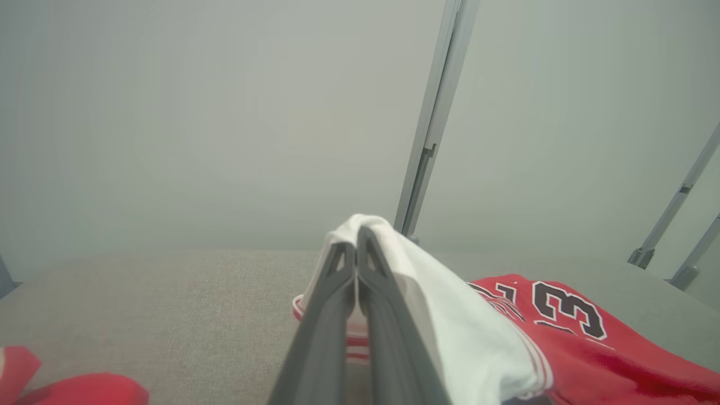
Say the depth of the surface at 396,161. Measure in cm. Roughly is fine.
Approx. 67 cm.
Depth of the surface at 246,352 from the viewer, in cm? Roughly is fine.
Approx. 24 cm.
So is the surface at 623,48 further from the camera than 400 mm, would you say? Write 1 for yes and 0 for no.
1
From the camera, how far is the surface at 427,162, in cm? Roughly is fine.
Approx. 70 cm.
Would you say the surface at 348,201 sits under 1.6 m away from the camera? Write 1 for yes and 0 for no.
1
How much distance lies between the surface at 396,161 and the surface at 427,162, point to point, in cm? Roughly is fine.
Approx. 9 cm.
